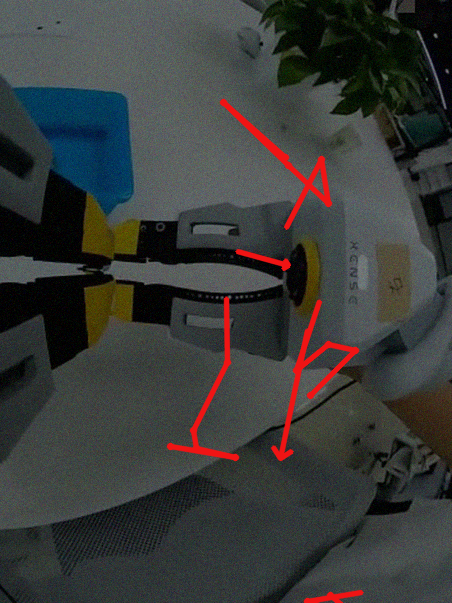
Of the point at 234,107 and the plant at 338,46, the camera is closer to the plant at 338,46.
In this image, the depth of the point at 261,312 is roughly 14 centimetres.
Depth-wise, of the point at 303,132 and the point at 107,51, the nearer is the point at 107,51.
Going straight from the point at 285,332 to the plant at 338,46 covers 43 centimetres.
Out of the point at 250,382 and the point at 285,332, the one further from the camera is the point at 250,382.
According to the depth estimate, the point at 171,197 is 28 centimetres from the camera.
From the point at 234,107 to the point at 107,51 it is 23 centimetres.
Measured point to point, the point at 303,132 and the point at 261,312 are 54 centimetres apart.
